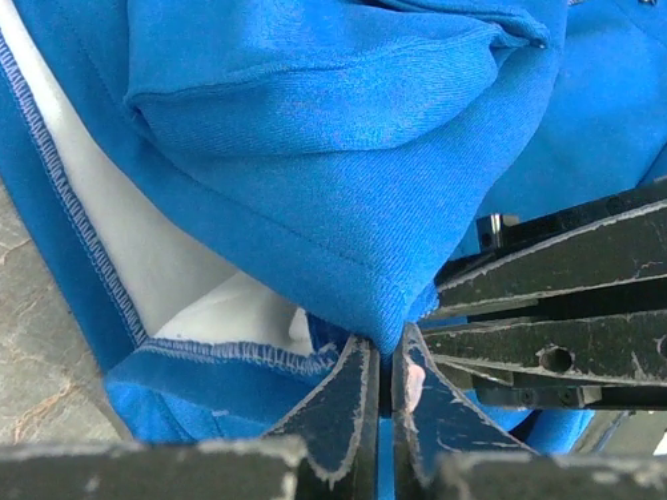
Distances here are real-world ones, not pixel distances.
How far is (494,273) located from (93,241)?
0.568ft

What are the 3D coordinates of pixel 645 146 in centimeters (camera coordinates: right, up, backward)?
(23.5, 7.8, -41.1)

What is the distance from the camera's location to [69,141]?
25.6 cm

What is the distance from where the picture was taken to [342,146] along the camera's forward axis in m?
0.161

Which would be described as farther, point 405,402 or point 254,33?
point 254,33

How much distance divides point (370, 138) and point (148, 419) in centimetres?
16.6

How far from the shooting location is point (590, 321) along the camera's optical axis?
162mm

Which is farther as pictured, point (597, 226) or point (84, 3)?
point (84, 3)

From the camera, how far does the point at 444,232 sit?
0.154 m

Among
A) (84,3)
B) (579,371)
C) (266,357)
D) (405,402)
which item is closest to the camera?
(405,402)

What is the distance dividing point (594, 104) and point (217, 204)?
33.1 centimetres

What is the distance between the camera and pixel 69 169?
25.6 cm

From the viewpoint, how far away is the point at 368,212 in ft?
0.501

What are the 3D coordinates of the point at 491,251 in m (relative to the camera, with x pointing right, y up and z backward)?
(0.061, -0.001, -0.216)

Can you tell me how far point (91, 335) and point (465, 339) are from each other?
16.3 cm

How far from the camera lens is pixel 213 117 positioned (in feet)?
0.591

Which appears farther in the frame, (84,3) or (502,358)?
(84,3)

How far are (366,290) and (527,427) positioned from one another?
8.61 inches

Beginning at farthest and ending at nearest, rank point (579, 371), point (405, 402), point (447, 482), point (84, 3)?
point (84, 3)
point (579, 371)
point (405, 402)
point (447, 482)

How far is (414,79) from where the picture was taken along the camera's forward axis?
0.543 ft

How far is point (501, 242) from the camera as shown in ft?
0.736

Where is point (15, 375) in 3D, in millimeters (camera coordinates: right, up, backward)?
(-126, -51, -243)

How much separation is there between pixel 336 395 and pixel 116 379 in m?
0.169
